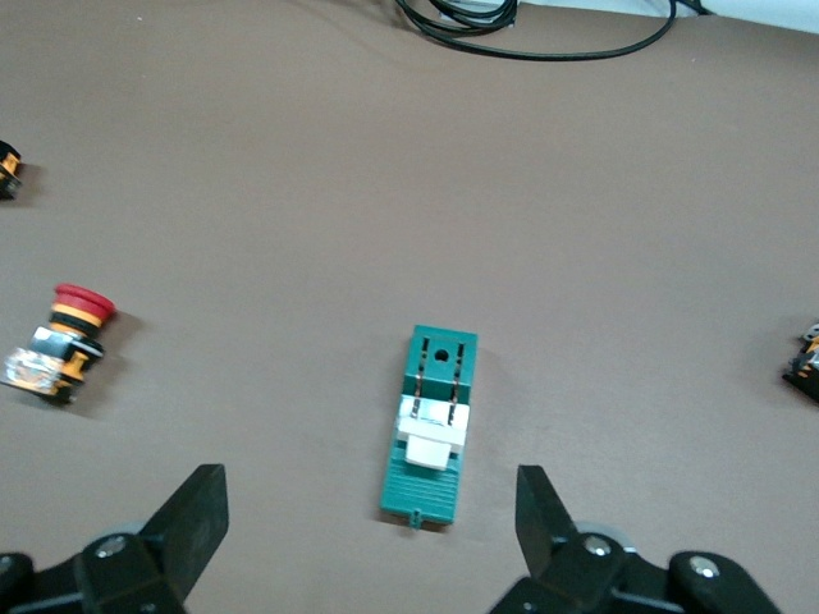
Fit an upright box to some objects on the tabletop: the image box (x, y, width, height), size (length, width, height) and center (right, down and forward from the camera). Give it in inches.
- teal terminal block: [380, 325, 97, 203]; [4.4, 1.6, 1.9]; [0.5, 2.9, 11.9] in

